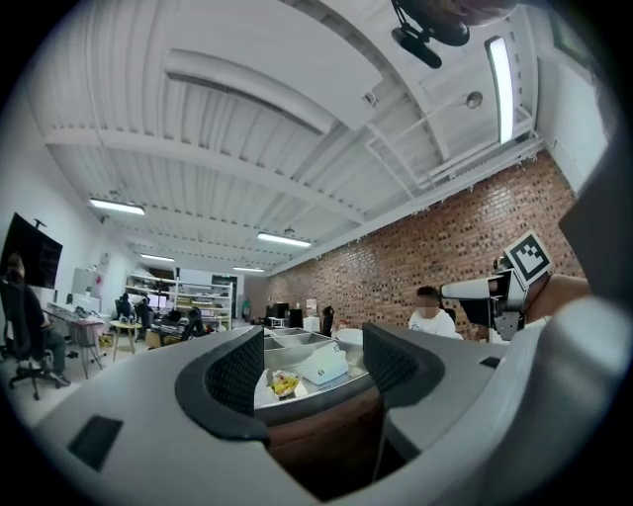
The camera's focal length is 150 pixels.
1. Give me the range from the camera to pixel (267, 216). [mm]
It's 2989 mm away.
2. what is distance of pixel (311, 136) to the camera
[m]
Pixel (311, 136) sits about 1.450 m away.
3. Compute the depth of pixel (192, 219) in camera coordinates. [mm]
Roughly 2619 mm.
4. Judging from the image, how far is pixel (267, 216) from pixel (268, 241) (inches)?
I get 50.4 in.
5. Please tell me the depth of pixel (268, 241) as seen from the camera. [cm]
About 414.3 cm from the camera.
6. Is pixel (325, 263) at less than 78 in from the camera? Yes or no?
no
